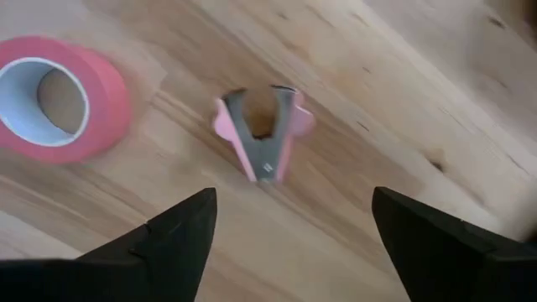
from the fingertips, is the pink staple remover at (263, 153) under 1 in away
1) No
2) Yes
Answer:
1
